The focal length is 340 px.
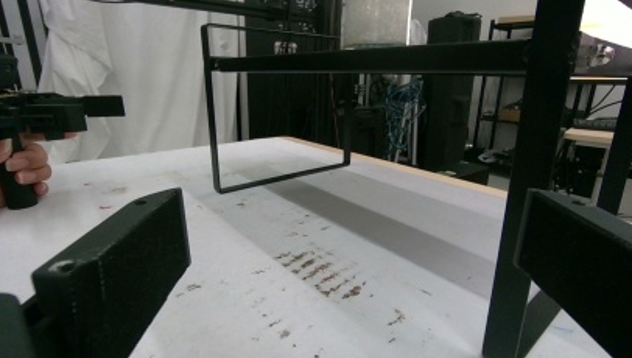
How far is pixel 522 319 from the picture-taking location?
0.149m

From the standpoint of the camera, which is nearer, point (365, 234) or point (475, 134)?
point (365, 234)

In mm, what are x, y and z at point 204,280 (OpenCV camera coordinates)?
(-75, 69, 229)

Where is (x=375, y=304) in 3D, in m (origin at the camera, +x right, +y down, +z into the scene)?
(0.037, 0.077, 0.207)

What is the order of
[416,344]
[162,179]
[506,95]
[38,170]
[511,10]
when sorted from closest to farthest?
[416,344] → [38,170] → [162,179] → [511,10] → [506,95]

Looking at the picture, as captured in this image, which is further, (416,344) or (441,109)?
(441,109)

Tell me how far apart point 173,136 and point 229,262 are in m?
1.746

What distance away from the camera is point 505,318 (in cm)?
15.5

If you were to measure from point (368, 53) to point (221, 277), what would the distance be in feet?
0.567

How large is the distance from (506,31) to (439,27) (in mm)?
845

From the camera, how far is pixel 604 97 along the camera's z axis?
235.5 cm

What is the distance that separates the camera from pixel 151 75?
1.702 m

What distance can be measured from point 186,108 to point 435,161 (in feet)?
5.527

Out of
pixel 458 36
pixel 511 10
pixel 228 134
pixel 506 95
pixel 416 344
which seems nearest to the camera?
pixel 416 344

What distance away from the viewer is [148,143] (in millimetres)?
1755

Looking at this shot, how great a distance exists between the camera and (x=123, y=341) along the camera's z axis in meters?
0.065

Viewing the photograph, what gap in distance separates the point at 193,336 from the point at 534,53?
205 mm

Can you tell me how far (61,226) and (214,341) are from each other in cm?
22.2

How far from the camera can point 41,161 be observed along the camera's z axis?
34.5 cm

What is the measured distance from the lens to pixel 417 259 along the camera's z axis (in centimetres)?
25.8

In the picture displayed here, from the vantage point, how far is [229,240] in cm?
28.3

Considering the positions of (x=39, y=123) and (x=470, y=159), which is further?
(x=470, y=159)

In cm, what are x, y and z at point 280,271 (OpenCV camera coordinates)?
(-2.5, 6.6, 24.0)
